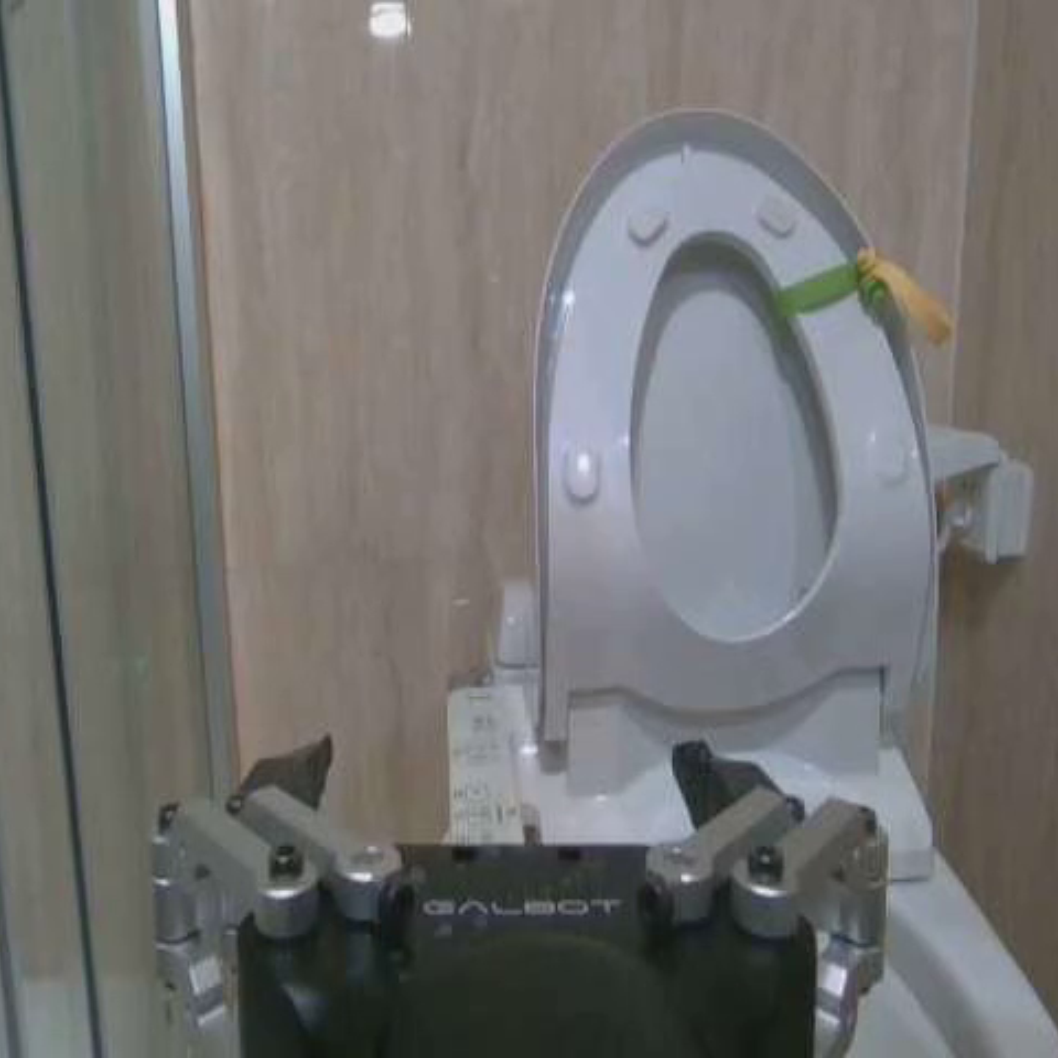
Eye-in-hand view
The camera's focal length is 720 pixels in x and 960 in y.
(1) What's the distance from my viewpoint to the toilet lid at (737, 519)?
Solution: 72.8 cm
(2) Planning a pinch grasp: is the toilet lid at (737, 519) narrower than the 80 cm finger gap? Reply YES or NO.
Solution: YES
